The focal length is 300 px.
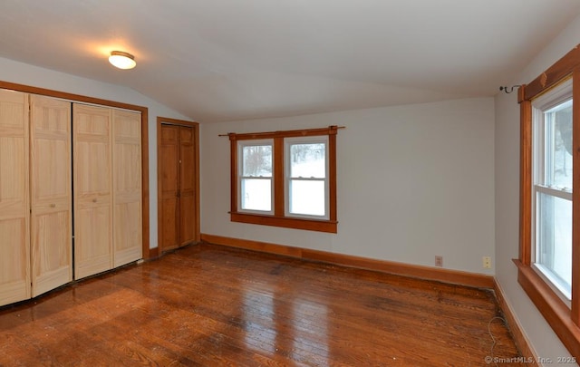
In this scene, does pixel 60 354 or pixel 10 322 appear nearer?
pixel 60 354

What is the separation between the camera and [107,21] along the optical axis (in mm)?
2219

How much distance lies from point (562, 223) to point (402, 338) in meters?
1.35

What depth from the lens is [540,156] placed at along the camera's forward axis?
2.04 metres

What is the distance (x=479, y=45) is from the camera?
6.22 ft

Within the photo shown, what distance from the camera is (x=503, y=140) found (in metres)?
2.83

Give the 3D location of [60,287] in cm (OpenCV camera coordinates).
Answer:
(-257, 116, 340)

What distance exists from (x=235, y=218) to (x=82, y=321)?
2617 millimetres

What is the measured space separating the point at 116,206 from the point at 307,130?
274 cm

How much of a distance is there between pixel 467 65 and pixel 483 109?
121cm

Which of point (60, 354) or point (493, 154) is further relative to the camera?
point (493, 154)

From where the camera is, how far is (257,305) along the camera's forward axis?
2961 millimetres

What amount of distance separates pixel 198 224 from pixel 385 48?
170 inches

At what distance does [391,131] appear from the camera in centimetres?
374

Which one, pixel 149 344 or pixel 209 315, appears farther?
pixel 209 315

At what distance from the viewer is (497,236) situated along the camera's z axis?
3.14 m

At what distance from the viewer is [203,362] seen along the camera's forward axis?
83.1 inches

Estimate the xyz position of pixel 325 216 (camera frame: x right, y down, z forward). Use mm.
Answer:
(501, 457, 4258)

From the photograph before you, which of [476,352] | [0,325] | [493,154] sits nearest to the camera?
[476,352]

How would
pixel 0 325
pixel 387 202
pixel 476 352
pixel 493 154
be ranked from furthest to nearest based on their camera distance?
pixel 387 202 > pixel 493 154 > pixel 0 325 > pixel 476 352

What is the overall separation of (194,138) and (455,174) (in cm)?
401

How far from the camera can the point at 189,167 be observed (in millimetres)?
5184

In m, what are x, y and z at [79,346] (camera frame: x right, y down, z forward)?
(-1.60, 1.24, 2.30)
